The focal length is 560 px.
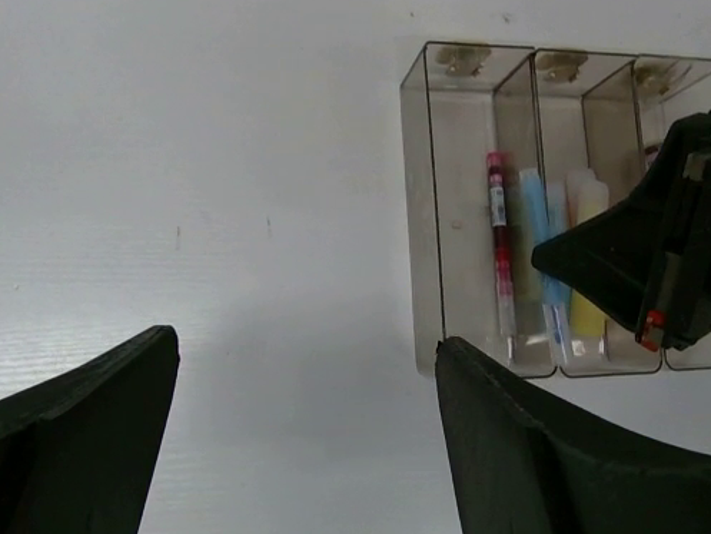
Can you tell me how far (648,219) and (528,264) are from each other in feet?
0.53

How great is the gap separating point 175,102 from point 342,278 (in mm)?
175

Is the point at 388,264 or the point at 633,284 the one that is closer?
the point at 633,284

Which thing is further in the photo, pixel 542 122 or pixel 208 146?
pixel 542 122

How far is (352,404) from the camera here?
0.40 m

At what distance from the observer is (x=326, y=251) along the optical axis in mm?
409

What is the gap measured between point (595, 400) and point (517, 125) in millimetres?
218

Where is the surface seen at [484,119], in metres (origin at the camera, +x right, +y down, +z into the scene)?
(0.101, -0.116, 0.453)

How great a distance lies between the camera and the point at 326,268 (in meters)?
0.41

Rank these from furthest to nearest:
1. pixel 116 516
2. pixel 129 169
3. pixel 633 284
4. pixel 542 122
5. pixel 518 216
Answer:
1. pixel 542 122
2. pixel 518 216
3. pixel 129 169
4. pixel 633 284
5. pixel 116 516

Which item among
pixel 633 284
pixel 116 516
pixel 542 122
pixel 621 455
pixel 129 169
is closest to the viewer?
pixel 621 455

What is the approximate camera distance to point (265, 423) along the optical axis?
38.2 centimetres

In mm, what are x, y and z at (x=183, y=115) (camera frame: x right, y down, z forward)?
(-124, -109, 400)

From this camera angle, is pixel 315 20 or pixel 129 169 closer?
pixel 129 169

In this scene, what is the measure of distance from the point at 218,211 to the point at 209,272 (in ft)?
0.15

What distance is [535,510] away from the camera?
81 millimetres

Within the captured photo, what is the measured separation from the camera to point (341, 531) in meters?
0.38

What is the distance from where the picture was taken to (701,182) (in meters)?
0.22

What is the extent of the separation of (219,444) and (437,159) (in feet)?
0.86

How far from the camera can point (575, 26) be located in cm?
48.5

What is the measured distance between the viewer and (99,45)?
394 mm

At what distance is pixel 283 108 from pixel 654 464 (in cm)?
38.9

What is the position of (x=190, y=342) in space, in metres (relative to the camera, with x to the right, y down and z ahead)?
(-0.113, 0.052, 0.378)
